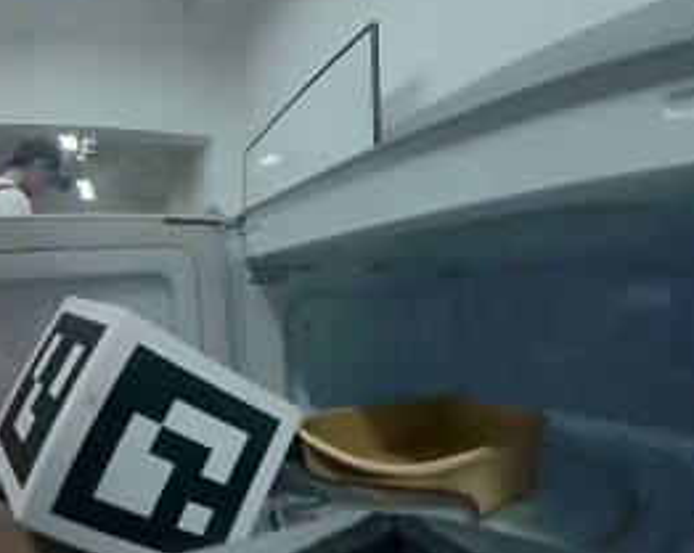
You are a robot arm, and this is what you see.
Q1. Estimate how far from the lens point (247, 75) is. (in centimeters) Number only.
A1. 258.8

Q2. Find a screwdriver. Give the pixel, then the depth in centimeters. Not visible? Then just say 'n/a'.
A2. n/a

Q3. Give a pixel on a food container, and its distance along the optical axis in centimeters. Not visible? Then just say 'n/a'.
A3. (422, 437), 31.5cm

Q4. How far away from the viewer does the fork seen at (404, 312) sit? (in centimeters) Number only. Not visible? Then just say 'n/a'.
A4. n/a

